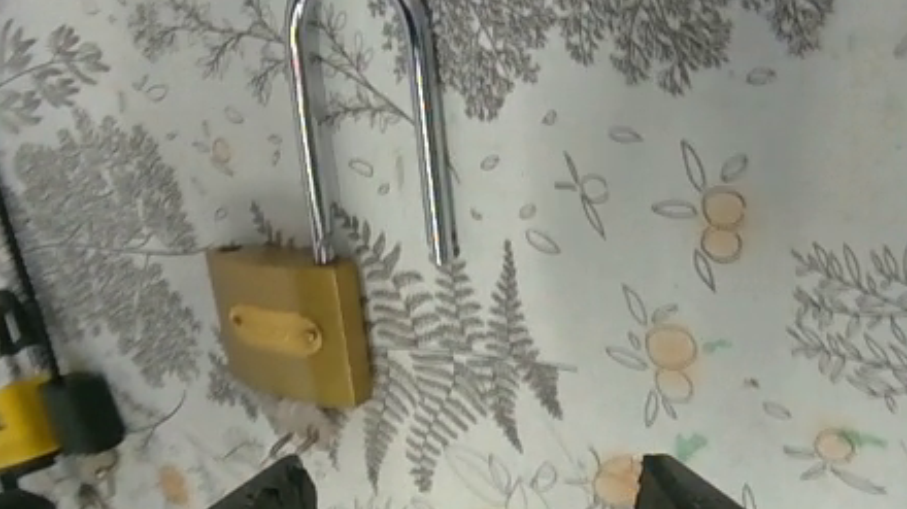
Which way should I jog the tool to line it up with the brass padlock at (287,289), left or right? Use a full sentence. For alignment with the brass padlock at (287,289), the direction of travel is left.
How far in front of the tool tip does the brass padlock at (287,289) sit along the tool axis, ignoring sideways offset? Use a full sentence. The forward offset of the brass padlock at (287,289) from the gripper's fingertips along the gripper's pointing direction is 10.7 centimeters.
